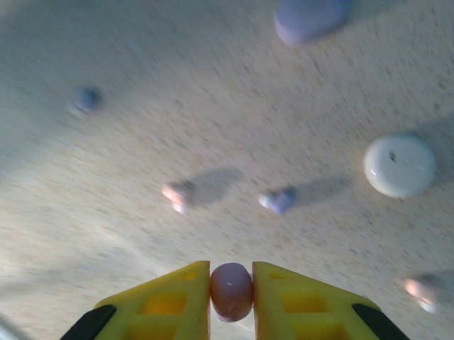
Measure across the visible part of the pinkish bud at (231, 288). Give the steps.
Actual span ~ 1.8 cm
Endpoints: (231, 263), (231, 321)
Apparent span = 321 - 263 = 58 px
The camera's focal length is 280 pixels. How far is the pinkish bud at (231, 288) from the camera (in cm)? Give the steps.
Distance from the camera = focal length * actual span / apparent span = 280 * 1.8 / 58 = 8.7 cm
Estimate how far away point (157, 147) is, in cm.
24.9
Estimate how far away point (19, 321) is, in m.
0.254
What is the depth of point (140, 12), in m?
0.258
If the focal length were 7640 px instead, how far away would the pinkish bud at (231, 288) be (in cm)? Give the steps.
Distance from the camera = focal length * actual span / apparent span = 7640 * 1.8 / 58 = 237.1 cm
